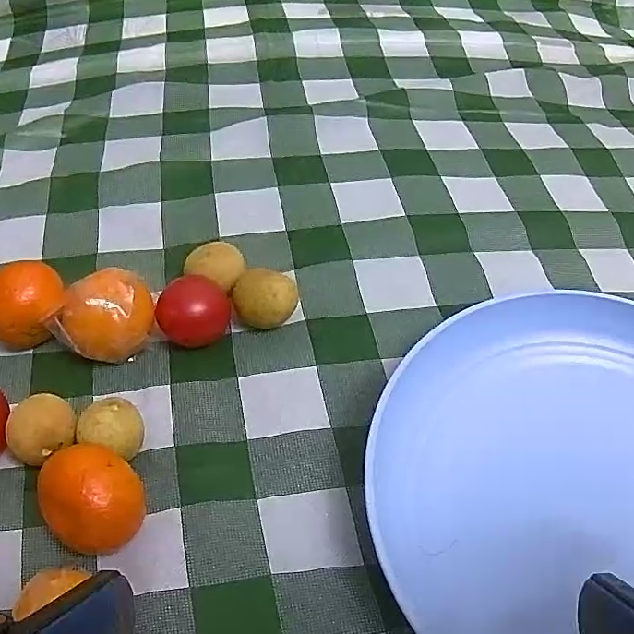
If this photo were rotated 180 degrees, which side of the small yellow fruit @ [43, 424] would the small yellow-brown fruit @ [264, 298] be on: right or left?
left
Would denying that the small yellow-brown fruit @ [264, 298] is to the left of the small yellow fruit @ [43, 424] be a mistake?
no
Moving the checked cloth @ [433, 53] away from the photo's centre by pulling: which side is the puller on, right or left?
right
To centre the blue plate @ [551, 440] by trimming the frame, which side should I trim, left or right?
left
